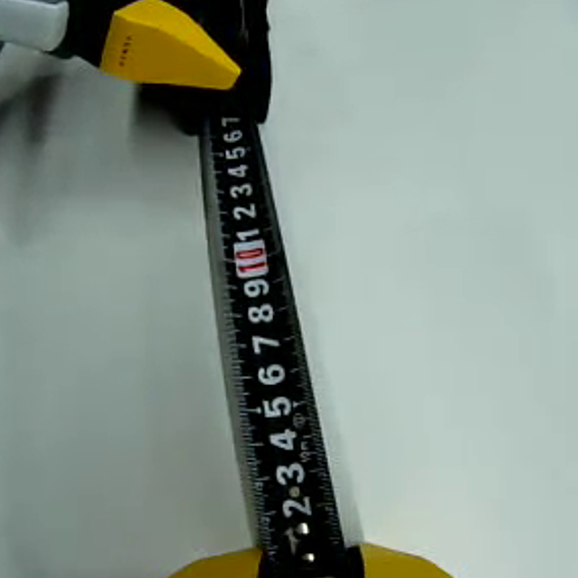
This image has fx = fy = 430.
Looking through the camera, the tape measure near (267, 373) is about 12.1 centimetres away.
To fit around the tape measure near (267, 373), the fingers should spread 2.3 centimetres.
